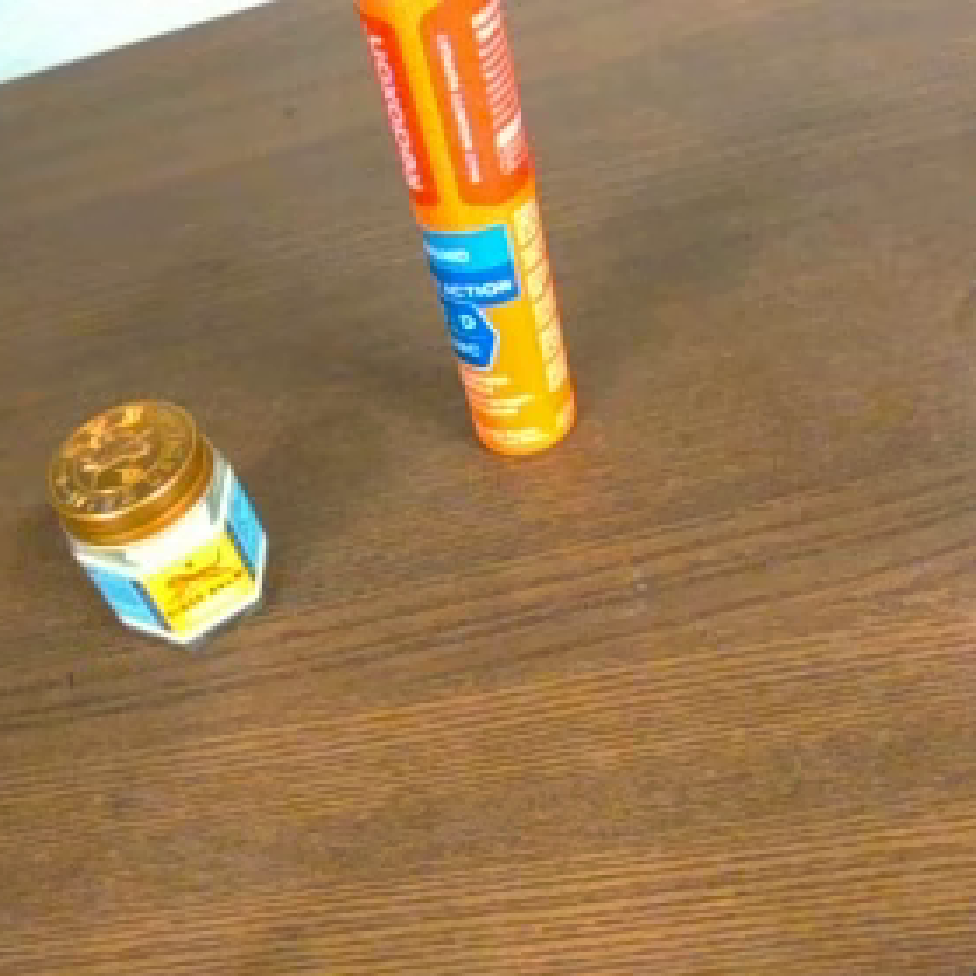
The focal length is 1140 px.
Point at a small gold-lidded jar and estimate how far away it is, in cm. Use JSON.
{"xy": [148, 494], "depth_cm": 26.1}
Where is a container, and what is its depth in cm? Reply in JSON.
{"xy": [428, 89], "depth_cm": 22.8}
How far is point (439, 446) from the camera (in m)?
0.32
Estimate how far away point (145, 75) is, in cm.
52.9
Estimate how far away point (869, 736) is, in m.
0.23
